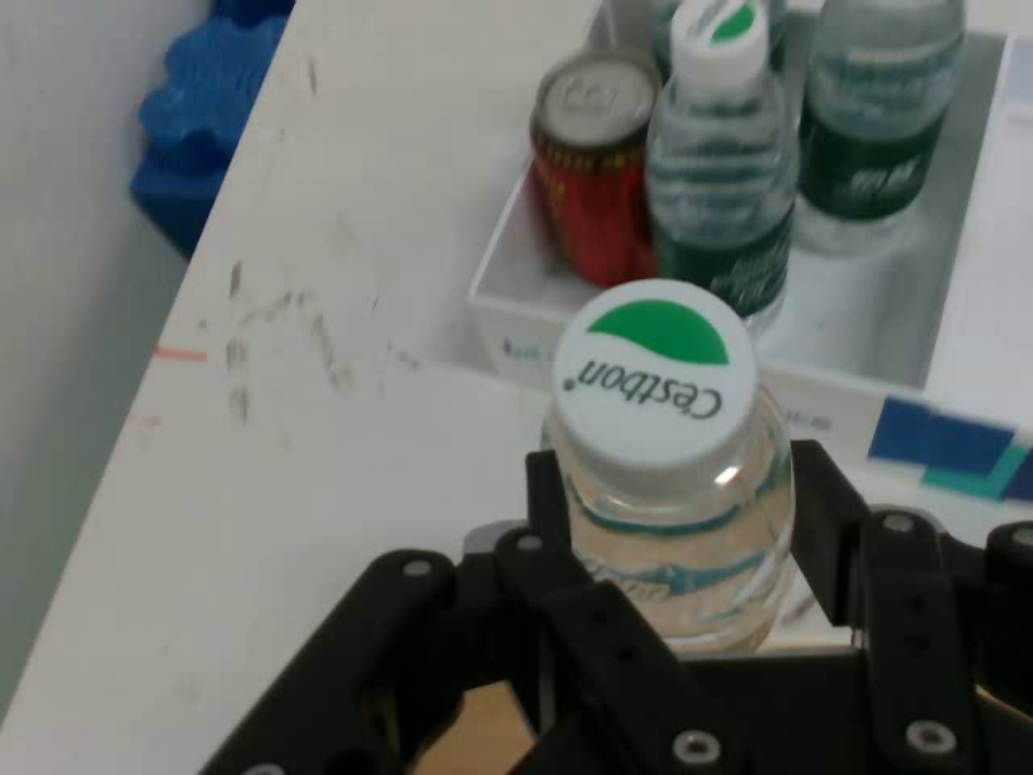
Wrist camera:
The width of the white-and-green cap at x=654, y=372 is 3.3 cm.
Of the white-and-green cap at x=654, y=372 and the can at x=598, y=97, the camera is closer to the white-and-green cap.
